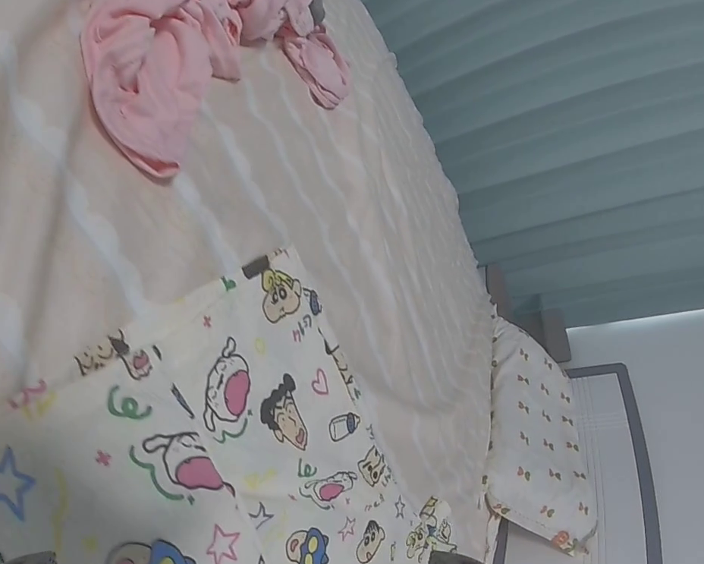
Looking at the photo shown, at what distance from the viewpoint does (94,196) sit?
0.187 meters

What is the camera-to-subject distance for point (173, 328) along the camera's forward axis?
20.3cm

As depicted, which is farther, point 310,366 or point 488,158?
point 488,158

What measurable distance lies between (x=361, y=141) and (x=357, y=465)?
45.3cm

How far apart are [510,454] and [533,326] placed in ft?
2.810

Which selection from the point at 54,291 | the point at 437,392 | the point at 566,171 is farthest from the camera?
the point at 566,171

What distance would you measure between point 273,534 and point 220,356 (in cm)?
12.9

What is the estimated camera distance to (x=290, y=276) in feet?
1.014

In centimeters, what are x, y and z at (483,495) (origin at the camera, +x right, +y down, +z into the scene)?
(33.3, 47.5, 84.4)

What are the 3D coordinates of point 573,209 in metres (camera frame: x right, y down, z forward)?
(0.834, -0.289, 1.466)

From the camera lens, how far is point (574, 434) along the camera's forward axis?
1126 millimetres

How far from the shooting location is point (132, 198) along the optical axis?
0.689ft

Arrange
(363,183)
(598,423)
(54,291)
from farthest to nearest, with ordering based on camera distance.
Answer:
1. (598,423)
2. (363,183)
3. (54,291)

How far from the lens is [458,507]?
2.060 feet

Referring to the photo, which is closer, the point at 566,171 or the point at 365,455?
the point at 365,455

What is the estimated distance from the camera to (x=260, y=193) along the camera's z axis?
1.063 ft

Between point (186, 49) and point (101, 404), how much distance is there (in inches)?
9.96

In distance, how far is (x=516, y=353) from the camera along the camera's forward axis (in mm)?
1201

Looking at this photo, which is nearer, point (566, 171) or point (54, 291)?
point (54, 291)

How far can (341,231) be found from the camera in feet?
1.451

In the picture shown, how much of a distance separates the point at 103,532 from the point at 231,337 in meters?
0.142

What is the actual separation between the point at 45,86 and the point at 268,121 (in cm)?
22.6

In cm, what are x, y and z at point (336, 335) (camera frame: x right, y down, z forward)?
(-1.4, 4.8, 36.6)
